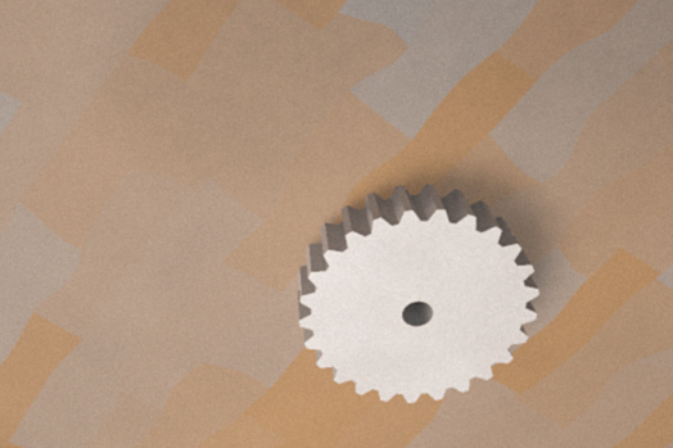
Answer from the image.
Determine the axial distance between the fingertips and the gear seen at column 403, row 270. I need it in centimetres. Tell me briefly.
Answer: Approximately 3.3 centimeters.
Determine the axial distance between the fingertips and the point at column 473, row 240. I need it in centimetres. Tell me briefly.
Answer: Approximately 3.3 centimeters.
Determine the axial distance between the fingertips and the point at column 362, row 430. I need it in centimetres. Tell me briefly.
Answer: Approximately 4.5 centimeters.
Determine the axial distance between the fingertips and the point at column 90, row 416. I need it in centimetres. Tell me briefly.
Answer: Approximately 4.6 centimeters.
sideways offset the gear seen at column 403, row 270 vs gripper
I need it in centimetres. Tell me briefly.
Answer: 1.5 centimeters right, more or less.
If you want to line up with the point at column 473, row 240, is it a left or a right move? Tell me briefly.
Answer: Pretty sure it's right.
In the wrist camera image, what side-to-side and up-down translation aligns the tool tip with the point at column 90, row 416? I need it in centimetres. Tell me briefly.
Answer: Shift it 5.6 centimeters left and 6.6 centimeters down.
